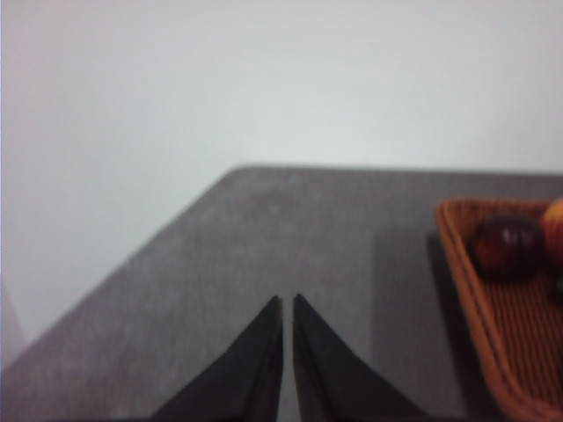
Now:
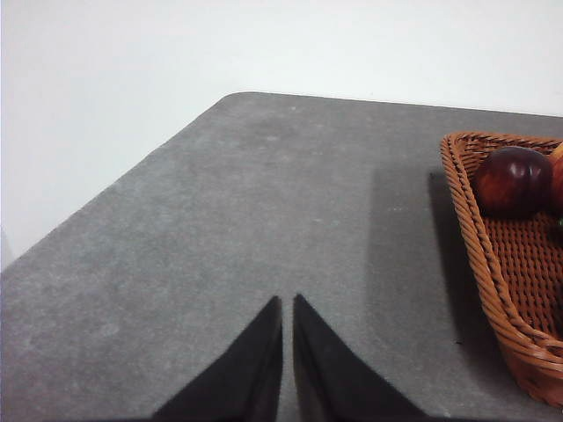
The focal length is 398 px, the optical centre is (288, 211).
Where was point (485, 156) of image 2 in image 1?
[478, 221]
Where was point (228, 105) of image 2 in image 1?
[230, 178]
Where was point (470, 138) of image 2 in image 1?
[463, 204]
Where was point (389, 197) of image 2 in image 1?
[389, 264]
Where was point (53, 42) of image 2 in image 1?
[67, 128]
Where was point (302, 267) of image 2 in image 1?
hidden
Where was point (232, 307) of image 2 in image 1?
hidden
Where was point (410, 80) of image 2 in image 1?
[402, 148]
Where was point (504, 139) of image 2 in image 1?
[496, 203]
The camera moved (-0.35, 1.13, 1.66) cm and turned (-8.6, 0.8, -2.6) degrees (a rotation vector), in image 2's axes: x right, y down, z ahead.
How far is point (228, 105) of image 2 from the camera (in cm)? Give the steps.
Match in image 1: (230, 178)
Lens distortion: small
Without the rotation = (230, 178) rotated by (8.6, -0.8, 2.6) degrees = (226, 114)
Shift in y = 114 - 105 = 9 px, too small to triangulate
Estimated depth ≈ 72.7 cm
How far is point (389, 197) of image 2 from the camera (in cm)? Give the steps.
Match in image 1: (389, 264)
Lens distortion: small
Without the rotation = (389, 264) rotated by (8.6, -0.8, 2.6) degrees = (381, 208)
Shift in y = 208 - 197 = 11 px
Pixels from centre = 208 - 211 = -3 px
Depth = (focal length × move down - pixels from centre × move ahead) / shift = (398 × 1.13 - (-3) × 1.66) / 11 = (449.74 - (-4.98)) / 11 = 454.72 / 11 = 41.3 cm
